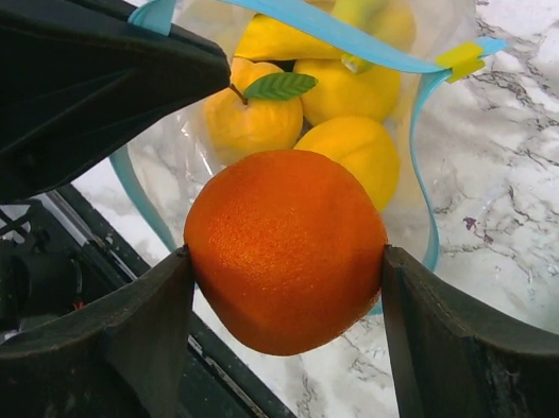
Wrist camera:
The real-world width of the food at (286, 238) is close to 6cm.
The camera is separated from the food at (286, 238) by 12cm.
